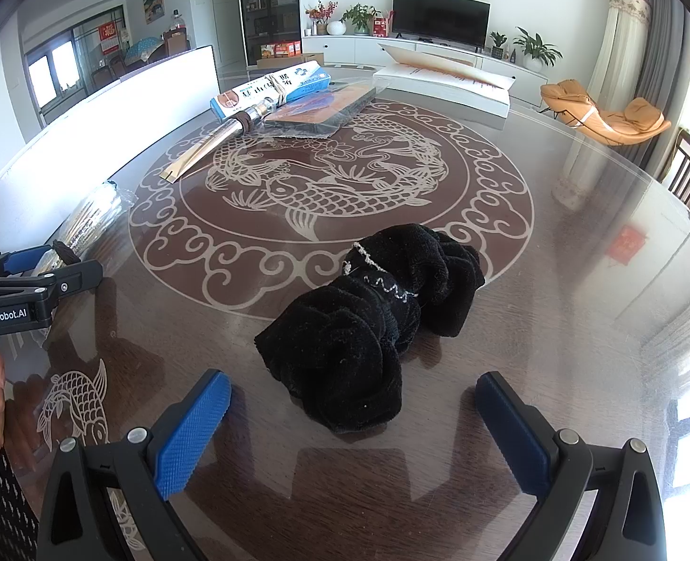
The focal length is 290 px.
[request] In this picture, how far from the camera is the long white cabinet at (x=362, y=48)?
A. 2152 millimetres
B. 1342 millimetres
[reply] A
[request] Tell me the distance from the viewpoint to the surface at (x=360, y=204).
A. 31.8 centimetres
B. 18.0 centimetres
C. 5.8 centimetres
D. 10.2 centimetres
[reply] B
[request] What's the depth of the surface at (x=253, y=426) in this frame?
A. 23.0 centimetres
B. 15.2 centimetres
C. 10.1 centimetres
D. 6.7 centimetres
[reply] C
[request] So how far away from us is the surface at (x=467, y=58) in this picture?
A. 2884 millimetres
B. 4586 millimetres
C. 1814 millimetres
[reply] C
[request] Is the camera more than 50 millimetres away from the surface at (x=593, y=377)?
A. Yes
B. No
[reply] A
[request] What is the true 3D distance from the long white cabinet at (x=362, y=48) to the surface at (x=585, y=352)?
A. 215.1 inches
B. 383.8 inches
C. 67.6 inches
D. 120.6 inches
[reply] D
